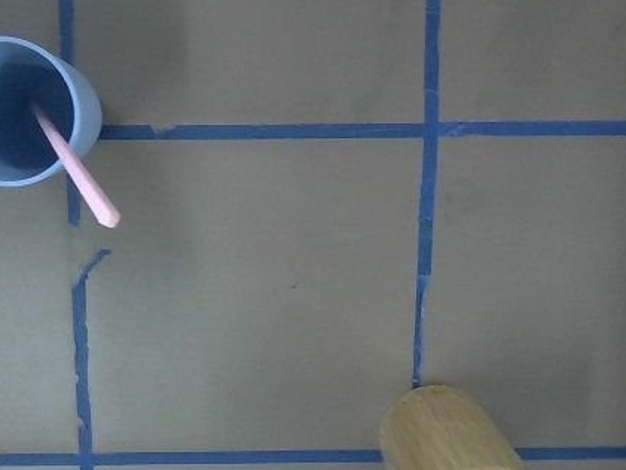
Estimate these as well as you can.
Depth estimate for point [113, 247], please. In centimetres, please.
47.7 centimetres

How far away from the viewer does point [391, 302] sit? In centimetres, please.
49.3 centimetres

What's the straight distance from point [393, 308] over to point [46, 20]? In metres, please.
0.306 metres

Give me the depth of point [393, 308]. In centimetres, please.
49.4 centimetres

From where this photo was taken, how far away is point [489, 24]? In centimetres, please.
46.8 centimetres

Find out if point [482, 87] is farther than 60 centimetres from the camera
no

